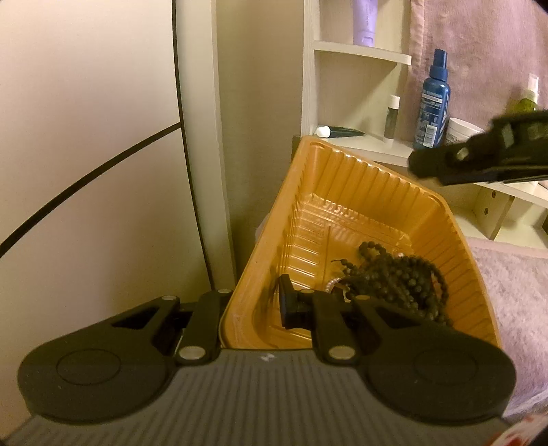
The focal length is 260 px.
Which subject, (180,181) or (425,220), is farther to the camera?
(180,181)

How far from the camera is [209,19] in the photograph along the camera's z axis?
0.295 m

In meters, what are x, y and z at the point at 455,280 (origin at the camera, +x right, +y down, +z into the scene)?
(0.191, 0.062, 0.207)

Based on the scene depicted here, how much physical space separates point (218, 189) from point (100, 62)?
12.47 inches

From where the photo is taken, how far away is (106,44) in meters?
0.206

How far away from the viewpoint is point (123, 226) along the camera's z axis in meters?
0.322

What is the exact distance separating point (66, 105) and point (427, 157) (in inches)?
12.80

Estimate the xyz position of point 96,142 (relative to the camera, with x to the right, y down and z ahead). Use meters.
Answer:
(-0.209, -0.095, 0.248)

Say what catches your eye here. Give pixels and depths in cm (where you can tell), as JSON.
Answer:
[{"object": "orange ribbed plastic tray", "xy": [370, 192], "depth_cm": 30.6}, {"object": "pink fluffy cover", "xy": [514, 295]}]

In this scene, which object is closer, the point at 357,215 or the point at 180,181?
the point at 357,215

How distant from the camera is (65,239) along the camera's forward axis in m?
0.227

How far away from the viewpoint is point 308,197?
1.029 feet

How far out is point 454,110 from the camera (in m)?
0.288

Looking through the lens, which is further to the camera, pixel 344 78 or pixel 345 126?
pixel 345 126

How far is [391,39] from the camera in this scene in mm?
276

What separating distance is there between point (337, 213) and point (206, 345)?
0.271m

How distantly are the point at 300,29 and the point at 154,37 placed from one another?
0.224 meters

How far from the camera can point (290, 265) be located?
0.226 m
